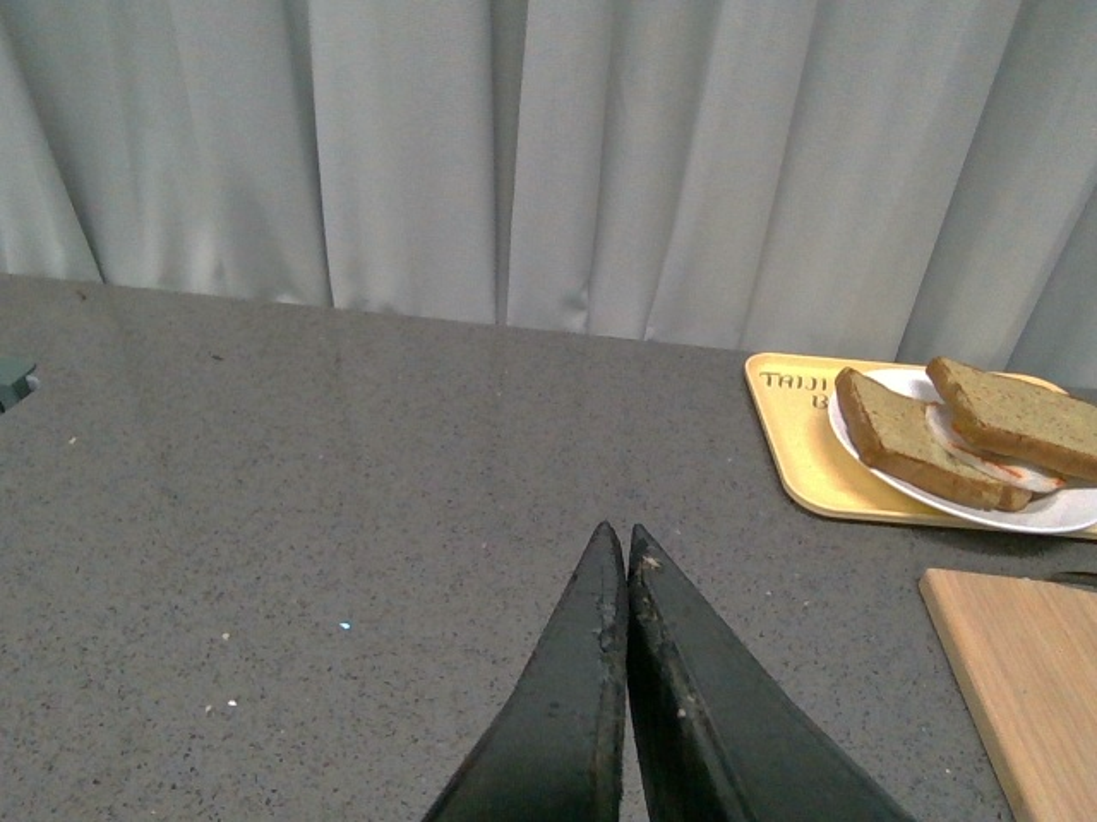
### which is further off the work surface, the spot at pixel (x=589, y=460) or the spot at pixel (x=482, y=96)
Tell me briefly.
It's the spot at pixel (x=482, y=96).

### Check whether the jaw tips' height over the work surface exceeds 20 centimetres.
yep

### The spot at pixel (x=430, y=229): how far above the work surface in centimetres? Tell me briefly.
It's 10.3 centimetres up.

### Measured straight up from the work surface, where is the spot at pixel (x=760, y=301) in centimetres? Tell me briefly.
Its height is 6.4 centimetres.

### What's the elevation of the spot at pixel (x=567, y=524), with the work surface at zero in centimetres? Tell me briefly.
It's 0.0 centimetres up.

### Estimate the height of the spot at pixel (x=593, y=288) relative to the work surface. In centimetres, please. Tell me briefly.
Its height is 5.7 centimetres.

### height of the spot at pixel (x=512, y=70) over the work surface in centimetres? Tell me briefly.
It's 24.5 centimetres up.

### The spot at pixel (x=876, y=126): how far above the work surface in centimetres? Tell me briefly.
Its height is 23.0 centimetres.

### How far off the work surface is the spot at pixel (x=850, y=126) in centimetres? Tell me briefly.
Its height is 22.8 centimetres.

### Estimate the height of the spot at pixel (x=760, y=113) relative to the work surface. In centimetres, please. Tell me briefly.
It's 23.3 centimetres up.

